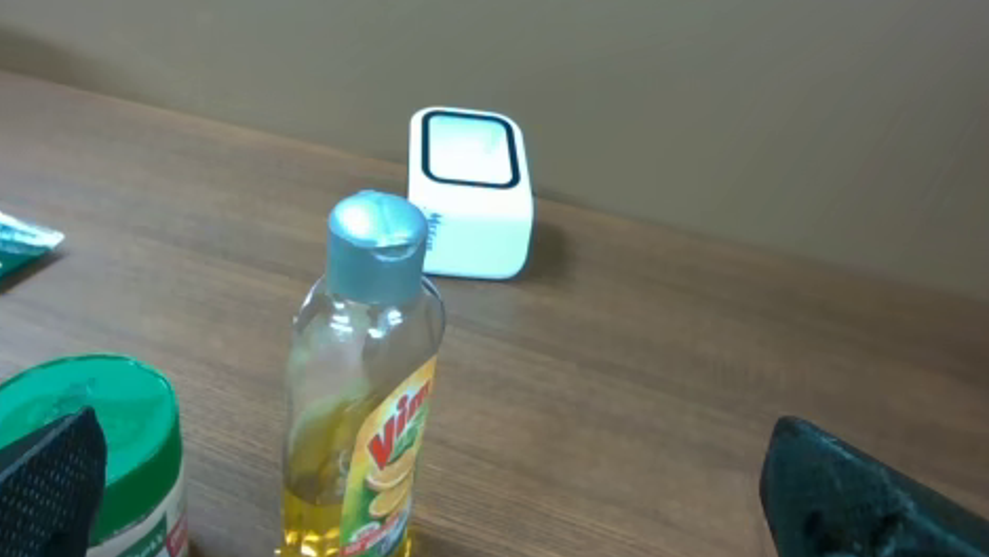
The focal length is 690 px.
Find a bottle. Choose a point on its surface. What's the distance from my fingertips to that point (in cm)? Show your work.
Where the fingertips would meet: pixel (432, 450), depth ≈ 9.5 cm
Bottle: pixel (372, 313), depth ≈ 20.9 cm
Forward = object depth - fingertip depth = 20.9 - 9.5 = 11.4 cm
Right of the fingertips ≈ -1.9 cm
Down from the fingertips ≈ 0.0 cm
Distance = sqrt(forward^2 + right^2 + down^2) = sqrt(11.4^2 + (-1.9)^2 + 0.0^2) = 11.6 cm
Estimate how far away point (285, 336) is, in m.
0.409
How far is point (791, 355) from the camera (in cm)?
45.8
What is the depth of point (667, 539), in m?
0.312
